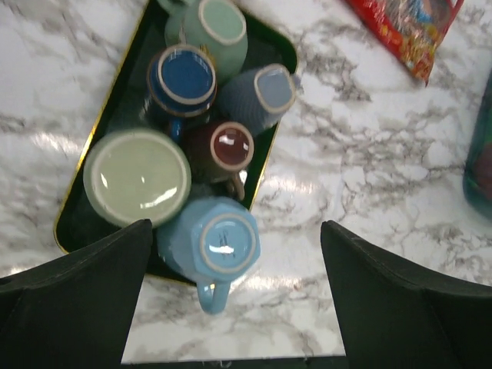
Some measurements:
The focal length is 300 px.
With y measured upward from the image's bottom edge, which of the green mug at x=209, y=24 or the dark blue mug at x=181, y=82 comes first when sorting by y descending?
The green mug
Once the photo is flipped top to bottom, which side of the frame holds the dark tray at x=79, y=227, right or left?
Left
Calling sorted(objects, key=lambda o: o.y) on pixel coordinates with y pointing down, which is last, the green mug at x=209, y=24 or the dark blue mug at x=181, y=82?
The dark blue mug
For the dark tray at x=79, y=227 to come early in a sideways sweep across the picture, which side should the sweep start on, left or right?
Left
